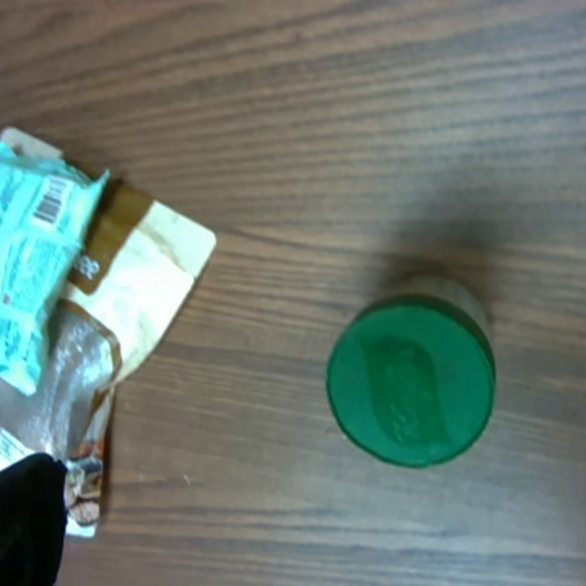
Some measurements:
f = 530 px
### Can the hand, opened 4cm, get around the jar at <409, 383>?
nope

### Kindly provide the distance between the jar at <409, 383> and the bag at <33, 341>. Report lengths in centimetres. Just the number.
20.9

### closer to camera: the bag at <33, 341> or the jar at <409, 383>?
jar

